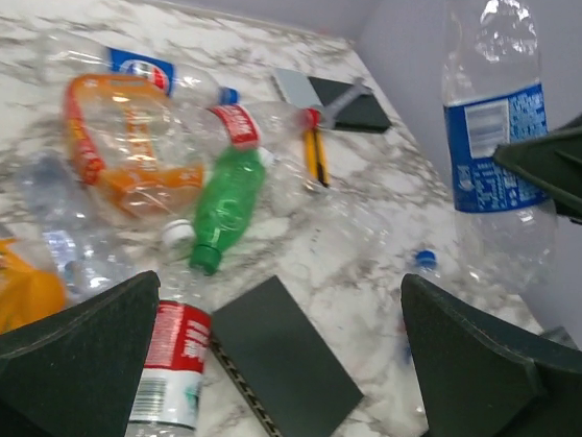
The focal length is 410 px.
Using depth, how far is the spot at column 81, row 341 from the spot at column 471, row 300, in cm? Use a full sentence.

The direct distance between the spot at column 81, row 341 and the spot at column 471, row 300 works out to 64.3 centimetres.

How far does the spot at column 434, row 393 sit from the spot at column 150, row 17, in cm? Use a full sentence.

The real-world distance between the spot at column 150, row 17 and the spot at column 434, row 393 is approximately 67.0 centimetres.

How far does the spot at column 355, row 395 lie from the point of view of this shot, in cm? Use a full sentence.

From the viewpoint of this photo, the spot at column 355, row 395 is 40.9 centimetres away.

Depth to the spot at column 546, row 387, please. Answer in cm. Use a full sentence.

Measured from the camera, the spot at column 546, row 387 is 6.2 centimetres away.

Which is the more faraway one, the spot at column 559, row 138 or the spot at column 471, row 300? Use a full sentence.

Comparing how far the spot at column 559, row 138 and the spot at column 471, row 300 are from the camera, the farther is the spot at column 471, row 300.

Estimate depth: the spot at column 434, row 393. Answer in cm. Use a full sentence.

The spot at column 434, row 393 lies at roughly 11.1 centimetres from the camera.

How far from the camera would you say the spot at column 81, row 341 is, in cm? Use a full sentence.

From the lens, the spot at column 81, row 341 is about 9.6 centimetres away.

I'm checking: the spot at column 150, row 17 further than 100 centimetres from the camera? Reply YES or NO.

NO

